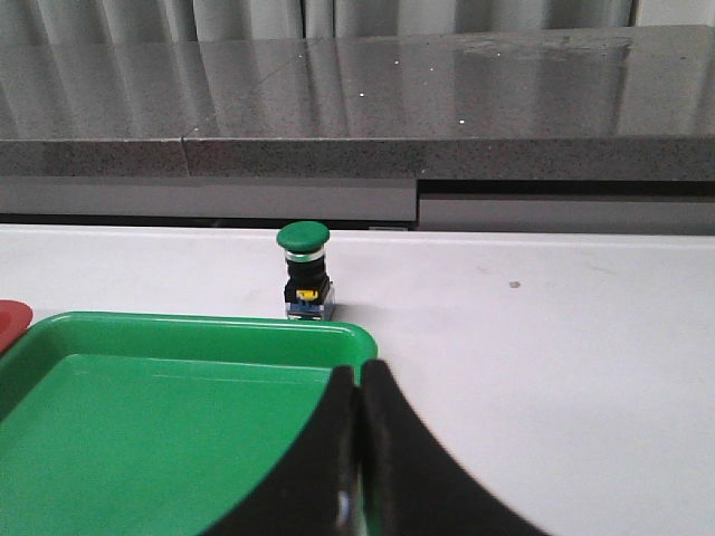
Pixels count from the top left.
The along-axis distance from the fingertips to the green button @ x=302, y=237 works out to 26.9 centimetres.
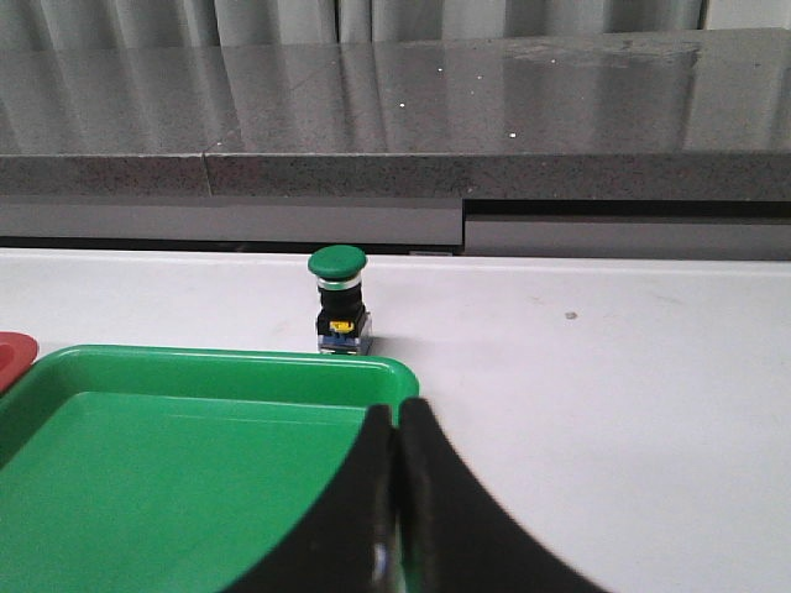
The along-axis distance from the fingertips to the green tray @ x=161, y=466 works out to 18.9 centimetres.
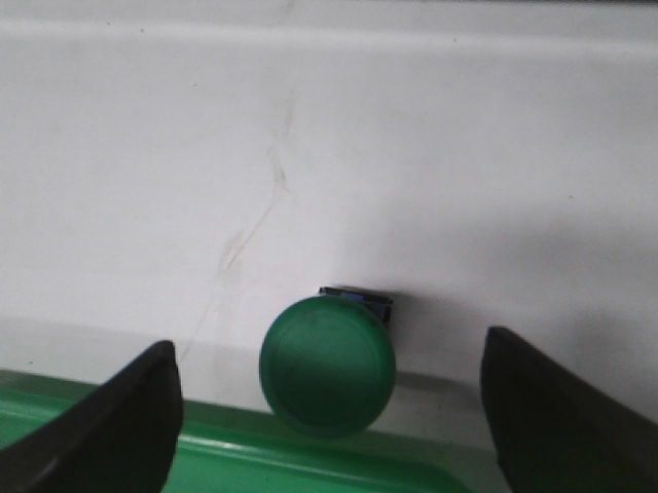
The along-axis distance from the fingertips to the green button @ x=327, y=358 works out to 2.3 centimetres.
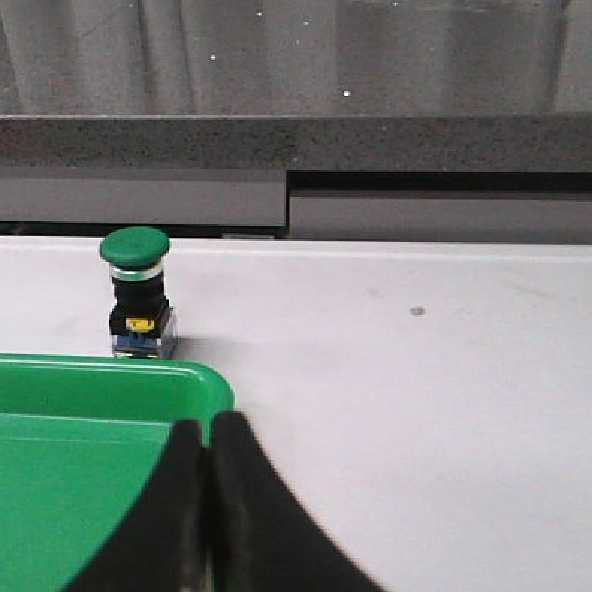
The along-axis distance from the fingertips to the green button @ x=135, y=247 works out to 27.0 centimetres.
